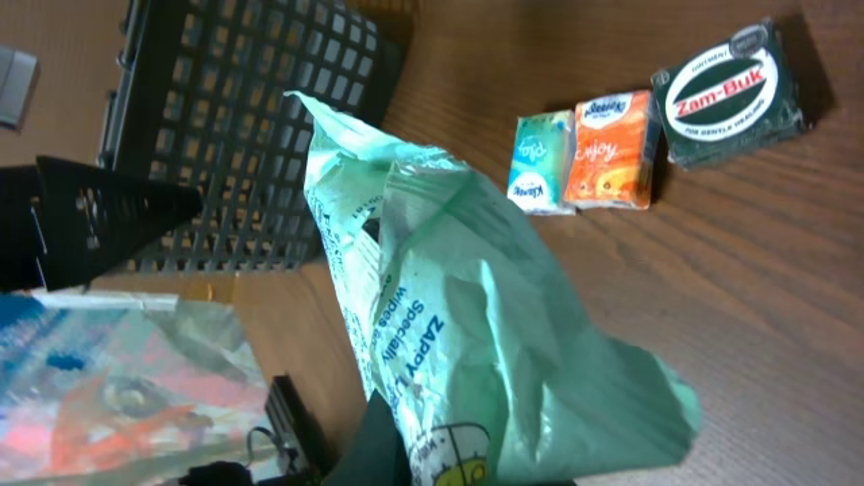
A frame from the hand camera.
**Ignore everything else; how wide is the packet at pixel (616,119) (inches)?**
I'd say 1.9 inches.

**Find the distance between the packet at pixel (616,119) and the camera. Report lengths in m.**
Close to 0.281 meters.

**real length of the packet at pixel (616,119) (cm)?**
Maybe 7.4 centimeters.

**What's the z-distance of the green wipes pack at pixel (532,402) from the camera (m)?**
That's 0.067 meters.

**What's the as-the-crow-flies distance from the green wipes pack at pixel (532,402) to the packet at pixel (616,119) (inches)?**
10.3 inches

